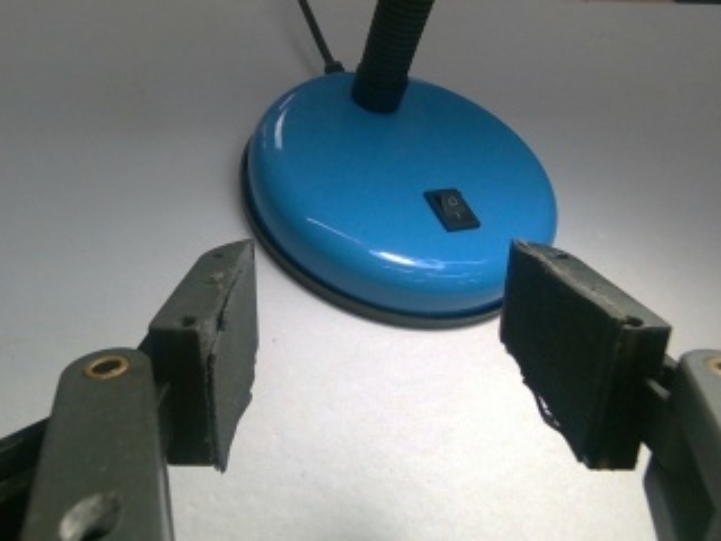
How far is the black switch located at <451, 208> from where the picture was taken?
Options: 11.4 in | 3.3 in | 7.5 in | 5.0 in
7.5 in
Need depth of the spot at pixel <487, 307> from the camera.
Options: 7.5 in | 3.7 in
7.5 in
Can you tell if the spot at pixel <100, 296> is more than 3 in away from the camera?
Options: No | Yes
Yes
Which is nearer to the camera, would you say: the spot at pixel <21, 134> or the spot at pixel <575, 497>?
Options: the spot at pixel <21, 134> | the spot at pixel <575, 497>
the spot at pixel <575, 497>
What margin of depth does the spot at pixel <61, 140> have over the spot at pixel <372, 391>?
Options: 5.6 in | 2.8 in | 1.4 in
1.4 in
